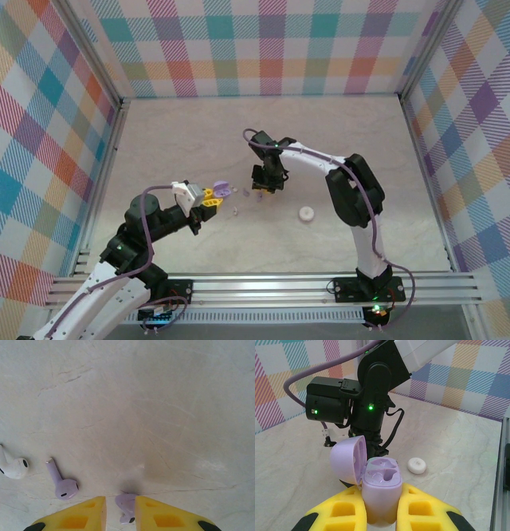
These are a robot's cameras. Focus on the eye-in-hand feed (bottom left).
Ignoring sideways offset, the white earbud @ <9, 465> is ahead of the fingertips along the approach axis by 1.3 in.
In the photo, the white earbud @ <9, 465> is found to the left of the gripper.
